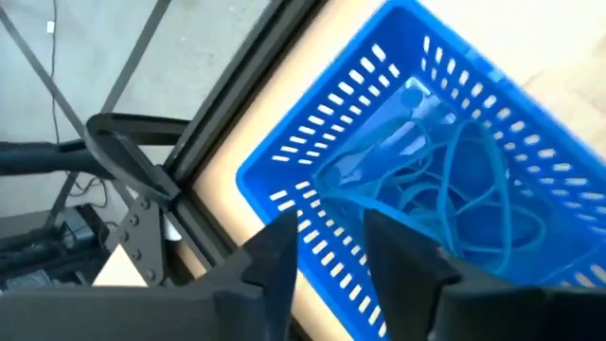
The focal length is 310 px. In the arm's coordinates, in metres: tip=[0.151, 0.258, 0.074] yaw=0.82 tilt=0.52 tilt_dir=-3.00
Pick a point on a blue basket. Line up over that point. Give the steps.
Blue basket: at (312, 161)
Going straight down, the gripper lands at: (376, 202)
Gap right in the picture ~ -0.037 m
Gap up in the picture ~ 0.024 m
Picture right, in the arm's axes = (cos(yaw), sin(yaw)) = (cos(0.82), sin(0.82)) = (0.682, 0.731)
Picture up, in the arm's axes = (-sin(yaw), cos(yaw)) = (-0.731, 0.682)
Move = gap right * picture right + gap up * picture up = -0.037 * (0.682, 0.731) + 0.024 * (-0.731, 0.682) = (-0.043, -0.011) m
Target = tip + move = (0.151, 0.258) + (-0.043, -0.011) = (0.108, 0.247) m
Length of the move = sqrt((-0.043)**2 + (-0.011)**2) = 0.044 m
Lined up to begin with (within 0.02 m)? 0.044 >= 0.02, so no
